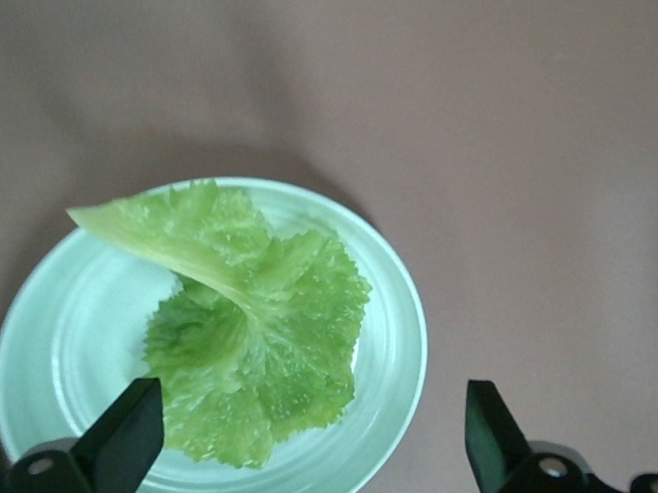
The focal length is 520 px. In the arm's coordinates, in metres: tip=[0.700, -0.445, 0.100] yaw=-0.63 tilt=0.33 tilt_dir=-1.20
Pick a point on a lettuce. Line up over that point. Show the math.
Lettuce: pixel (249, 347)
Spot straight below the gripper: (276, 306)
Offset right in the picture ≈ -0.013 m
Offset up in the picture ≈ -0.017 m
Picture right, in the arm's axes = (cos(yaw), sin(yaw)) = (cos(-0.63), sin(-0.63)) = (0.808, -0.589)
Picture up, in the arm's axes = (-sin(yaw), cos(yaw)) = (0.589, 0.808)
Move = offset right × picture right + offset up × picture up = -0.013 × (0.808, -0.589) + (-0.017) × (0.589, 0.808) = (-0.021, -0.006) m
Target = tip + move = (0.700, -0.445) + (-0.021, -0.006) = (0.679, -0.451) m
Length of the move = √((-0.021)² + (-0.006)²) = 0.022 m
Lined up before the move (within 0.02 m)? 0.022 ≥ 0.02, so no
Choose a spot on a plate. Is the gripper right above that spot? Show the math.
Plate: pixel (71, 337)
Spot straight below the gripper: (276, 306)
Offset right in the picture ≈ -0.092 m
Offset up in the picture ≈ -0.009 m
Picture right, in the arm's axes = (cos(yaw), sin(yaw)) = (cos(-0.63), sin(-0.63)) = (0.808, -0.589)
Picture up, in the arm's axes = (-sin(yaw), cos(yaw)) = (0.589, 0.808)
Move = offset right × picture right + offset up × picture up = -0.092 × (0.808, -0.589) + (-0.009) × (0.589, 0.808) = (-0.080, 0.047) m
Target = tip + move = (0.700, -0.445) + (-0.080, 0.047) = (0.620, -0.398) m
Length of the move = √((-0.080)² + 0.047²) = 0.093 m
Lined up (within 0.02 m)? 0.093 ≥ 0.02, so no
